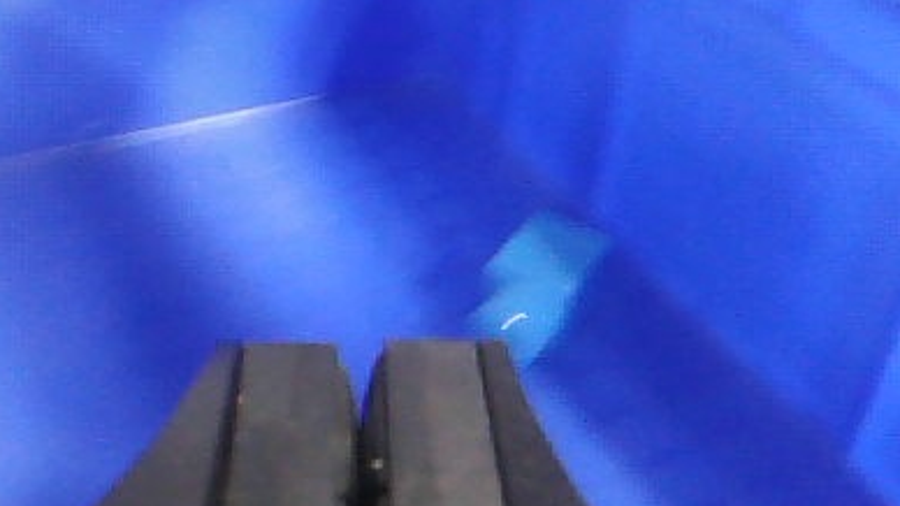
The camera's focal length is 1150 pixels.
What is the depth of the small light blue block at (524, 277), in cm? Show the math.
Physical size ≈ 3.6 cm
Edge pixels: (492, 258), (576, 308)
Apparent size = √((576 − 492)² + (308 − 258)²) = 98 px
Depth = focal length × physical size / apparent size = 1150 × 3.6 / 98 = 42.2 cm
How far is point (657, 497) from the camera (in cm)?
36.6
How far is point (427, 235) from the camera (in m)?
0.463
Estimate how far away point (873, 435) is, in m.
0.368
